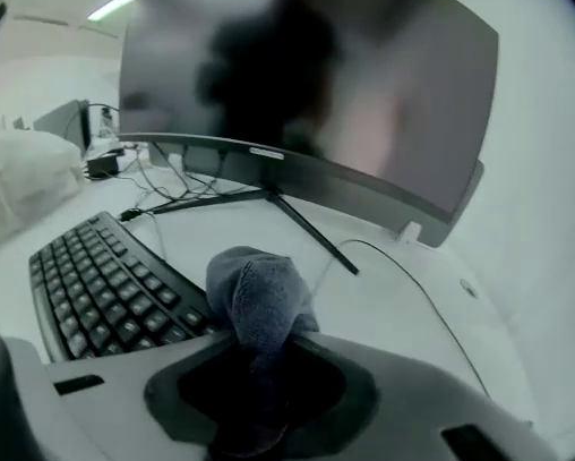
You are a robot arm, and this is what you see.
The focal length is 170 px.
Does the camera see the cloth at column 255, row 284 at a greater distance than the spot at pixel column 337, row 113? Return a boolean. false
Which sits further from the lens, the spot at pixel column 333, row 232 or the spot at pixel column 300, row 335? the spot at pixel column 333, row 232
From the camera, how far is the spot at pixel column 142, row 256? A rough figure will do. approx. 0.13 m
Find the depth of the spot at pixel column 179, row 204. A rough figure will do. approx. 0.25 m
Tell which is farther away: the spot at pixel column 229, row 208 or the spot at pixel column 398, row 208. the spot at pixel column 398, row 208
